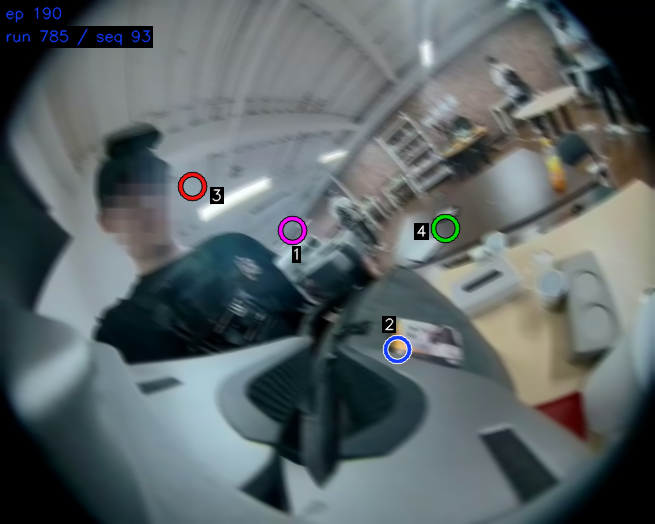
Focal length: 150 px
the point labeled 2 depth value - 0.12 m
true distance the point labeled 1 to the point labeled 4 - 4.35 m
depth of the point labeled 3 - 1.69 m
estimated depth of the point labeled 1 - 4.68 m
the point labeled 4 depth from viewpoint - 0.78 m
